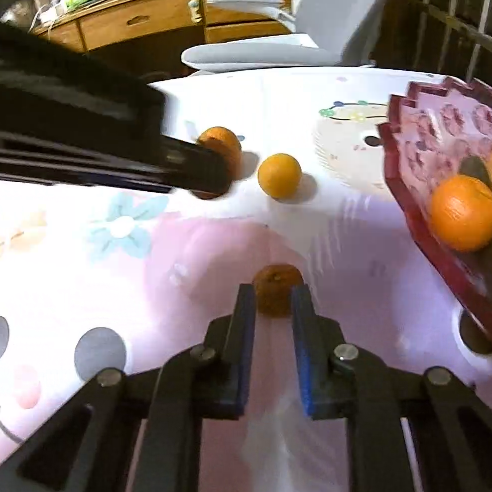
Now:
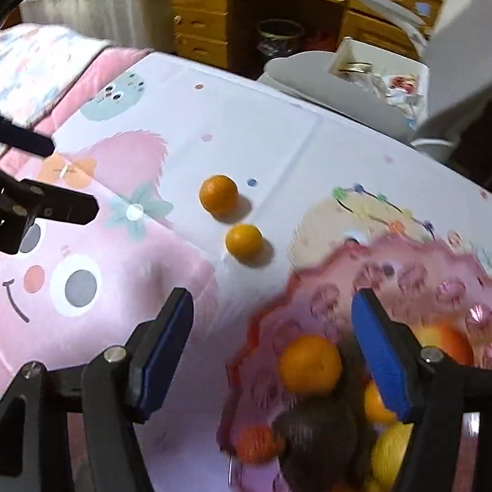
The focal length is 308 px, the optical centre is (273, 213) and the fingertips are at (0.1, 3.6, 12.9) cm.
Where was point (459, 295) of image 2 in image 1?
[490, 119]
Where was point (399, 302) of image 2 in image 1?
[457, 146]
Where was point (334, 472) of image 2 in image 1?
out of view
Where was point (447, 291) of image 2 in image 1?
[480, 117]
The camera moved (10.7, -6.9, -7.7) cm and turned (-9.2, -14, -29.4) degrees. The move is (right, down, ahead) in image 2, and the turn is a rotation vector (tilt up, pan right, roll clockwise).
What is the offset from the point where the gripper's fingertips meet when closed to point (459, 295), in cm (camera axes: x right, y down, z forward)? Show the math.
Match in image 1: (490, 119)
Lens distortion: too large to triangulate
Estimated depth ≈ 23.6 cm
Right of the camera ≈ 16.9 cm
Down from the camera ≈ 7.5 cm
Offset = (right, down, depth) - fingertips = (16.9, 7.5, 23.6) - (0.1, 3.6, 12.9) = (16.8, 3.9, 10.7) cm
Would the fingertips close on that exact spot? no
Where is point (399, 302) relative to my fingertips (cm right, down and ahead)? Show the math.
Match in image 1: (457, 146)
Lens distortion: too large to triangulate
Estimated depth ≈ 25.0 cm
Right of the camera ≈ 11.2 cm
Down from the camera ≈ 8.0 cm
Offset = (right, down, depth) - fingertips = (11.2, 8.0, 25.0) - (0.1, 3.6, 12.9) = (11.1, 4.4, 12.1) cm
Would the fingertips close on that exact spot? no
